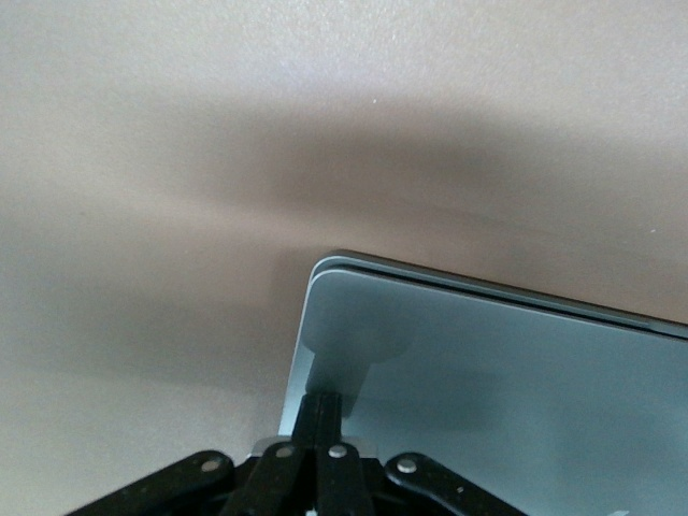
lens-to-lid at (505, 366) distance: 16.1 centimetres
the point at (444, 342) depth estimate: 15.6 centimetres
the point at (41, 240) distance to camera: 14.8 centimetres
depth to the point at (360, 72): 12.4 centimetres
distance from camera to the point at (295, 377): 16.5 centimetres
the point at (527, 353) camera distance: 15.8 centimetres
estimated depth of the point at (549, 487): 18.9 centimetres
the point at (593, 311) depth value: 15.3 centimetres
